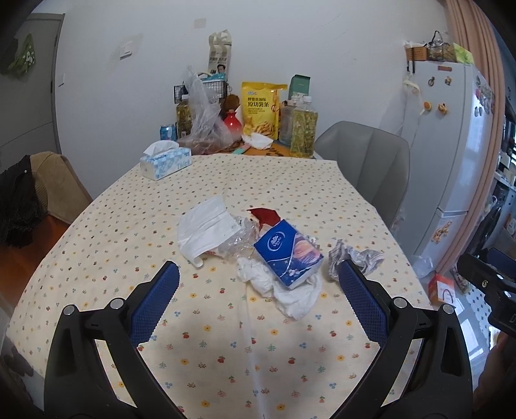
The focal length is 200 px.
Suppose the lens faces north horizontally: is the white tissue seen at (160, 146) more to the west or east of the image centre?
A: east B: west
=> B
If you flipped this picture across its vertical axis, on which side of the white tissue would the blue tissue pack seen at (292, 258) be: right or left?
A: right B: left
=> B
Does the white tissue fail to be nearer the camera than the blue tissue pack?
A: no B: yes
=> B
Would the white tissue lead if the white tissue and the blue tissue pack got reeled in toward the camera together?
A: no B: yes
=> A
